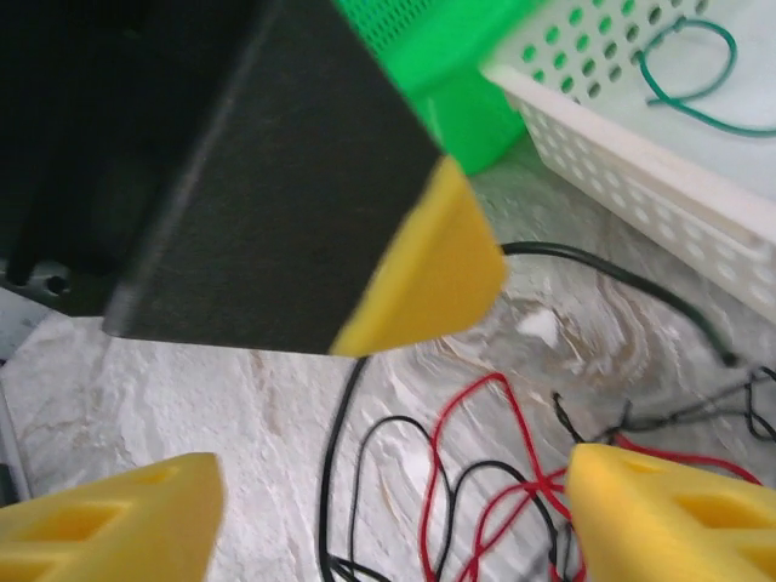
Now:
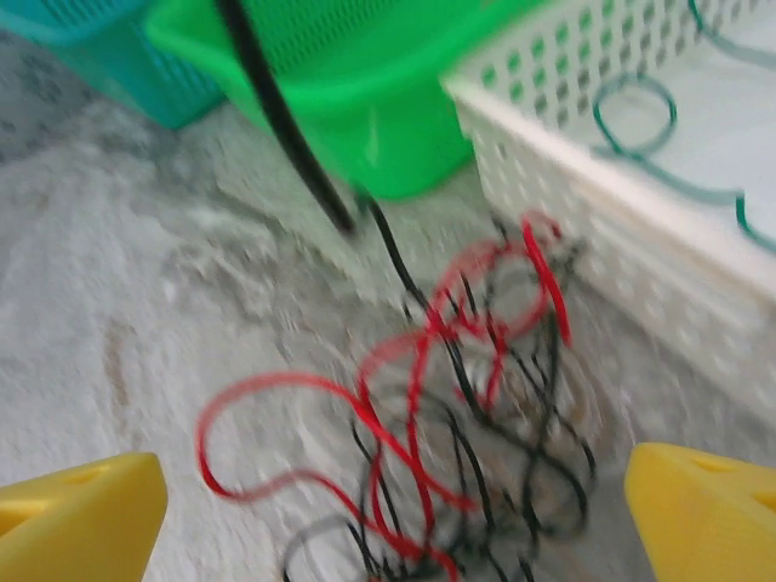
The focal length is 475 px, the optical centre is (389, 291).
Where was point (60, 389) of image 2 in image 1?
[214, 360]
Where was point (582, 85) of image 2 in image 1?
[632, 38]
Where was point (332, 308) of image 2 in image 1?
hidden
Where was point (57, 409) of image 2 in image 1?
[214, 374]
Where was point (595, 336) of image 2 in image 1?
[647, 280]
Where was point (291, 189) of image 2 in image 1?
hidden
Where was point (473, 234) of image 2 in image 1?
[534, 198]
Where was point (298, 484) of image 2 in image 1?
[394, 420]
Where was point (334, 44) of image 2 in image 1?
[401, 34]
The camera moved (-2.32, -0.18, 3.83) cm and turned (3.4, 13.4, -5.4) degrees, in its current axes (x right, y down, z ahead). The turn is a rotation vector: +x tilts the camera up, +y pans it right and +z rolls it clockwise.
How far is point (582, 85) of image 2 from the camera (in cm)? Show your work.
Match in image 1: (632, 38)
Lens distortion: small
Corrected for the turn = (632, 38) rotated by (-3.4, -13.4, 5.4) degrees = (519, 109)
Shift in x = 519 - 582 = -63 px
Pixels from centre = 519 - 389 = 130 px
Depth = (focal length × move right - pixels from centre × move ahead) / shift = (475 × (-2.32) - 130 × 3.83) / (-63) = (-1102 - 497.9) / (-63) = -1599.9 / (-63) = 25.4 cm
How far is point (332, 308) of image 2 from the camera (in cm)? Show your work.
Match in image 1: hidden, so can't triangulate
Estimated depth ≈ 25.1 cm
